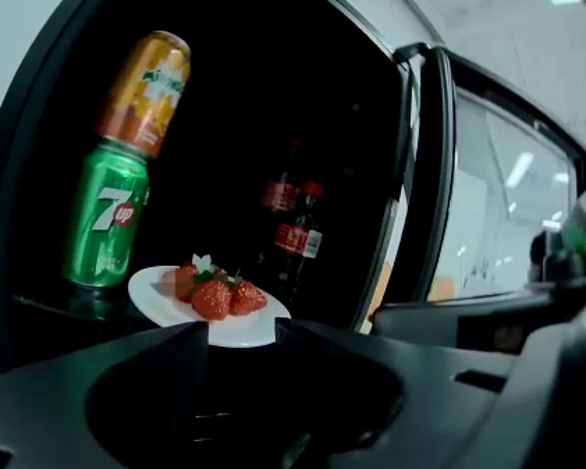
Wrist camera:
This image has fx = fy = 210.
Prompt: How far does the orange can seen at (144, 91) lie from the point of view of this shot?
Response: 3.7 inches

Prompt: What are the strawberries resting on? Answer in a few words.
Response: A white plate

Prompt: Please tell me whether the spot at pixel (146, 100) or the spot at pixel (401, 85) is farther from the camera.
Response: the spot at pixel (401, 85)

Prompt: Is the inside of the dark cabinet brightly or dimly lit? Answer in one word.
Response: Dimly

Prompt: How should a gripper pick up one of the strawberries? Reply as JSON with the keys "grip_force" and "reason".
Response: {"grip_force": "gentle", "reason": "Strawberries are soft and bruise easily"}

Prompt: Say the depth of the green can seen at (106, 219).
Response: 3.8 inches

